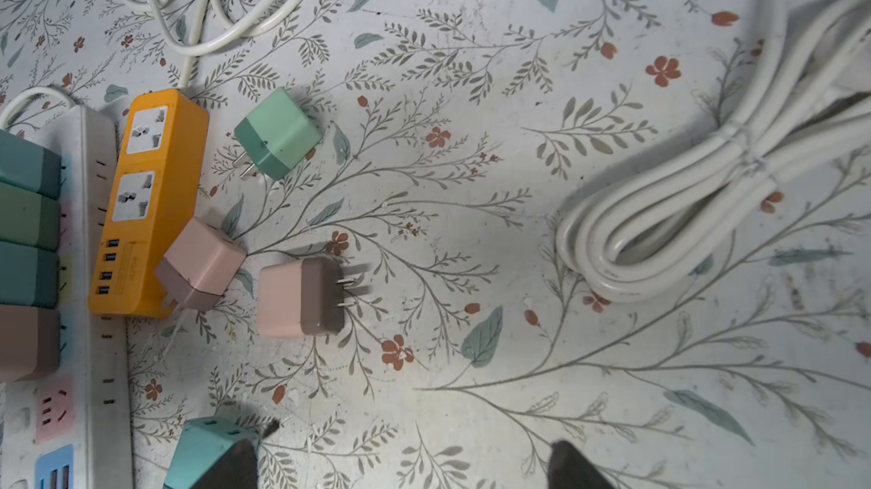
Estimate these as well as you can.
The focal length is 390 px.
Which side of the image centre has room free of the mint green plug at (8, 213), left or right? Answer: Right
If a spotlight sweeping sideways lit the mint green plug at (8, 213) first and then the bare pink socket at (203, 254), which way was it moving, left or right? Answer: Right
After turning this image 90 degrees to the right, is the bare pink socket in the bottom or top half? Answer: Top
If the gripper must move away from the white power strip, should it shift left or right in this view? Answer: Right
Scanning the gripper right-to-left across the camera view, does it line up with the white power strip before or after crossing where it is now? Answer: After
Which gripper side, right or left, should face the teal plug at (5, 273) for a sideways push, as the camera sees it? Answer: Left
